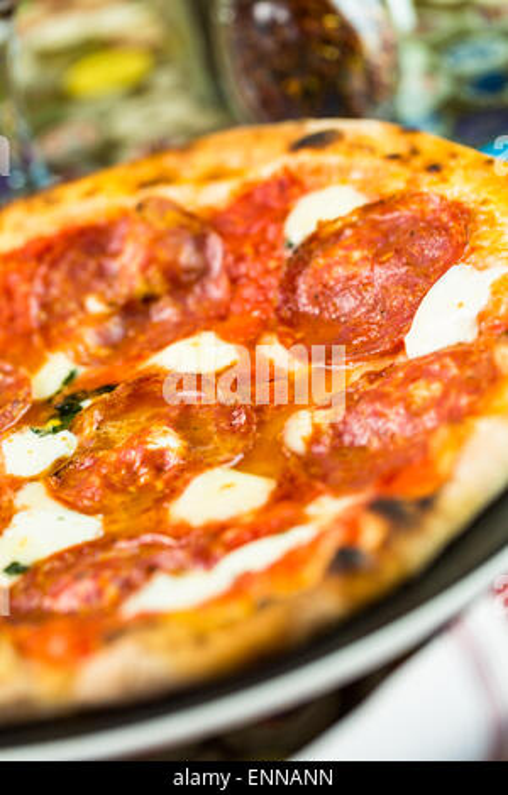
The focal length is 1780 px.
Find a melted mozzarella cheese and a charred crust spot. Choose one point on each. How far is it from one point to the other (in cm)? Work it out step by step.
Melted mozzarella cheese: at (232, 565), depth ≈ 52.3 cm
Charred crust spot: at (402, 509), depth ≈ 51.5 cm
Difference in the image plane ≈ 5.2 cm
Depth difference = 52.3 - 51.5 = 0.8 cm
Distance = sqrt(difference in the image plane^2 + depth difference^2) = sqrt(5.2^2 + 0.8^2) = 5.3 cm
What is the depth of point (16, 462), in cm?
62.5
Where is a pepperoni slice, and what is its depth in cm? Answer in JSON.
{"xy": [132, 564], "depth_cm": 53.9}
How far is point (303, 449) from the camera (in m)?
0.58
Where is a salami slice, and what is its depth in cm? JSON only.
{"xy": [146, 445], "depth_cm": 60.2}
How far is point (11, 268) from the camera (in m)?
0.73
